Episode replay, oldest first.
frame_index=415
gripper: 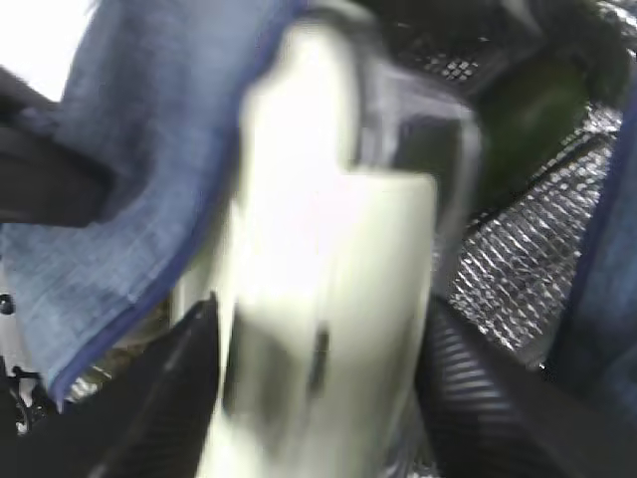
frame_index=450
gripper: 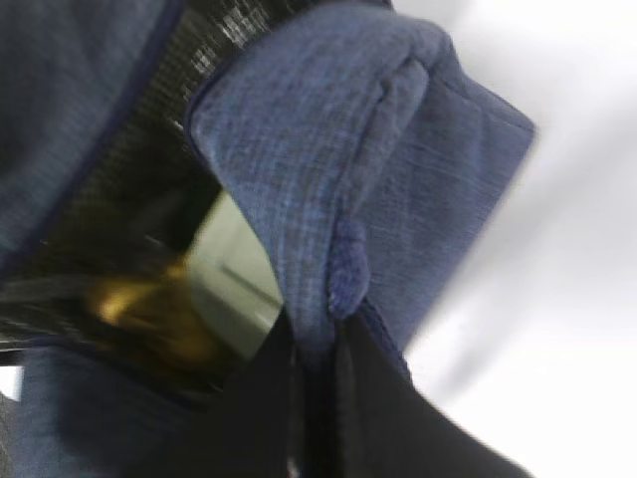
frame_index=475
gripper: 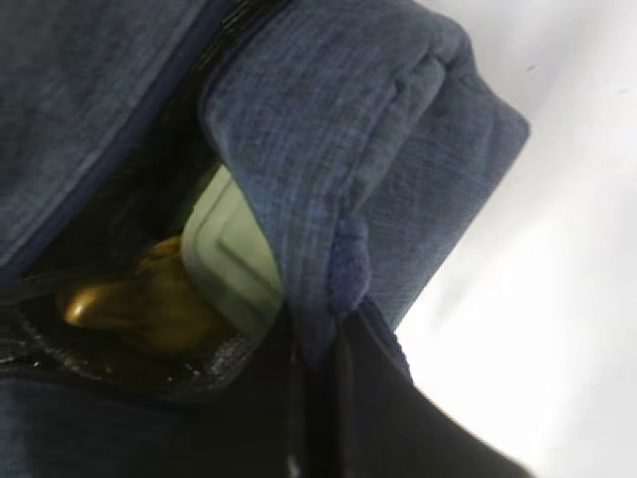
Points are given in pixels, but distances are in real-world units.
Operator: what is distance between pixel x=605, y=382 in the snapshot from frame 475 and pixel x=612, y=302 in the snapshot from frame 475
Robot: around 46 millimetres
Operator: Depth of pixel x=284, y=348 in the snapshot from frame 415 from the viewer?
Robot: around 105 millimetres
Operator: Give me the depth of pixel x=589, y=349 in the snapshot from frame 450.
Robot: around 259 millimetres
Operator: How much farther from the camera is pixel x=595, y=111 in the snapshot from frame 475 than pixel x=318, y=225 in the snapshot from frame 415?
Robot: 174 millimetres
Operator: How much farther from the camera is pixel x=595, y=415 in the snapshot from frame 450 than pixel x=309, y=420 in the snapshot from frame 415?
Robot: 151 millimetres
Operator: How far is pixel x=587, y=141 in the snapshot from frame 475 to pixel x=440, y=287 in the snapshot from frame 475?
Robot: around 116 millimetres
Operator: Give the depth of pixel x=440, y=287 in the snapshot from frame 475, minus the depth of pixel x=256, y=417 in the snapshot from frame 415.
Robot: 188 millimetres
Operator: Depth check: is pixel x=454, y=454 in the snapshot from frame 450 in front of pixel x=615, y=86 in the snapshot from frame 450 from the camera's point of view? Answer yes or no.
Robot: yes
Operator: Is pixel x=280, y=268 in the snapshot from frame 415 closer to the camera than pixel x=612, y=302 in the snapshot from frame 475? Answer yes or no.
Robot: yes
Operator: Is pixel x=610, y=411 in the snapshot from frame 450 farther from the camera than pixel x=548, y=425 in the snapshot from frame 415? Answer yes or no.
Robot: yes
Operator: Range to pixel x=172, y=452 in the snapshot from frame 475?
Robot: around 63 millimetres
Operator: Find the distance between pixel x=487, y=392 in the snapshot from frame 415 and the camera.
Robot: around 79 millimetres
